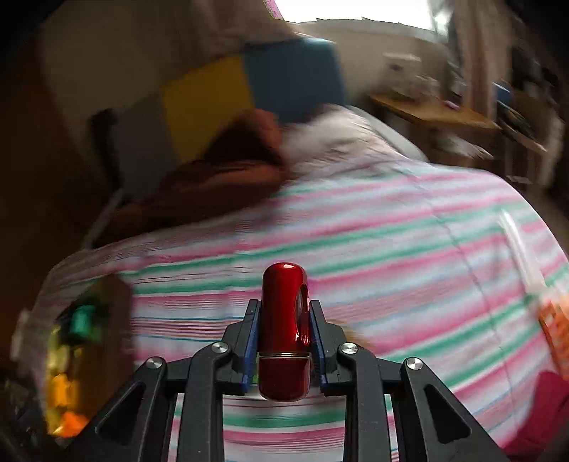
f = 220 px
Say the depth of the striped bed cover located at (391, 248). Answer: 27.6 centimetres, roughly.
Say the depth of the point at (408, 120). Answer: 60.1 centimetres, roughly.
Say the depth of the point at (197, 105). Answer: 69.0 centimetres, roughly.
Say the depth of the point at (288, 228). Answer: 34.5 centimetres, roughly.
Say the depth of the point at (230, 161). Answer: 47.7 centimetres, roughly.
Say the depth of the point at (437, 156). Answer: 68.7 centimetres, roughly.
